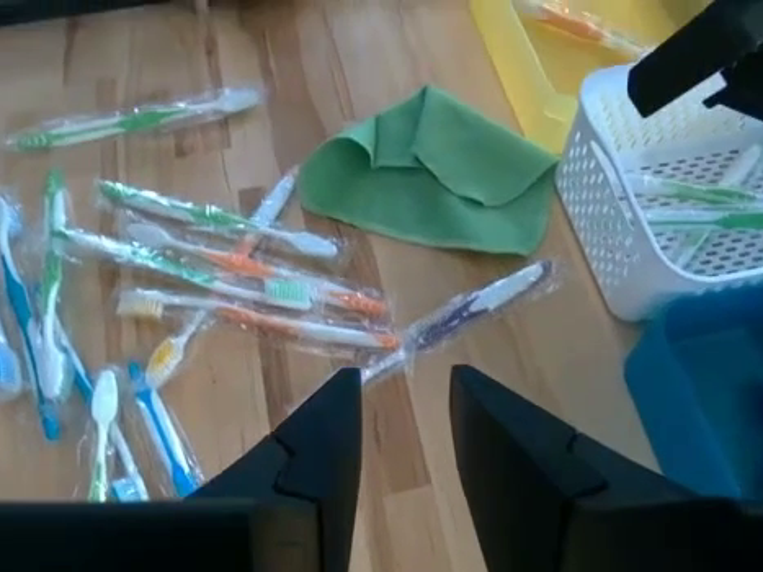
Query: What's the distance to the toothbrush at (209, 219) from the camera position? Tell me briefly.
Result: Close to 37.9cm.
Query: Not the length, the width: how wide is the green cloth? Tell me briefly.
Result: Somewhere near 16.4cm.
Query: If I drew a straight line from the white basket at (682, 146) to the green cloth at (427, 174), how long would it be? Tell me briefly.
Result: Looks like 19.5cm.
